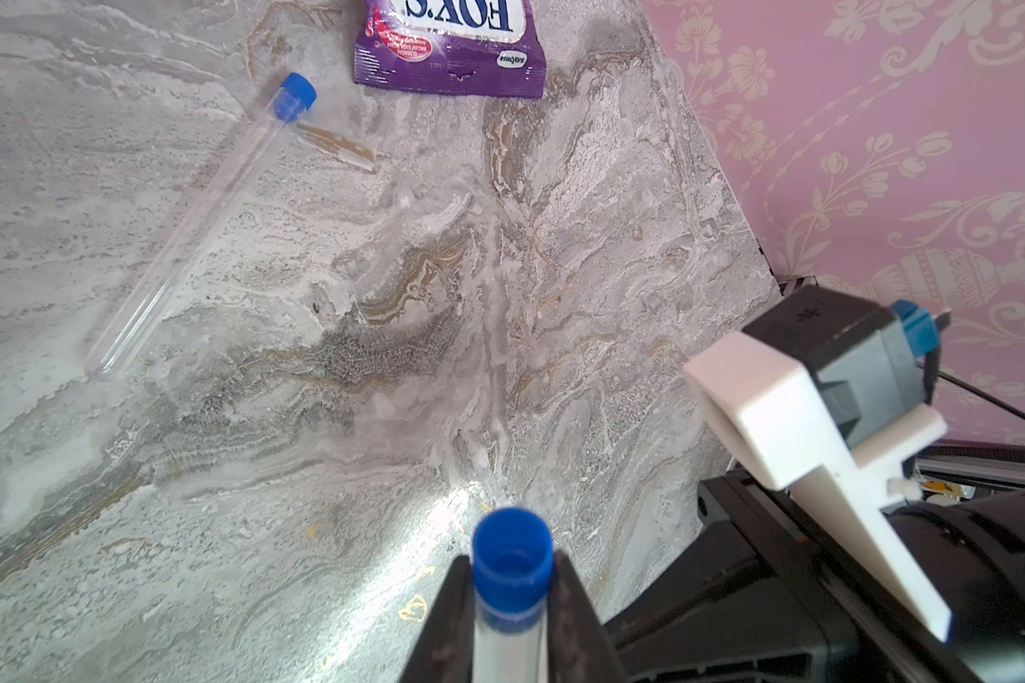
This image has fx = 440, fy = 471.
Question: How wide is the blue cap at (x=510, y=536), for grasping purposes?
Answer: 1.5 centimeters

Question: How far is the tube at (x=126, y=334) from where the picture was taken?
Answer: 19.2 centimeters

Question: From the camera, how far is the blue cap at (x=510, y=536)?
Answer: 8.6 centimeters

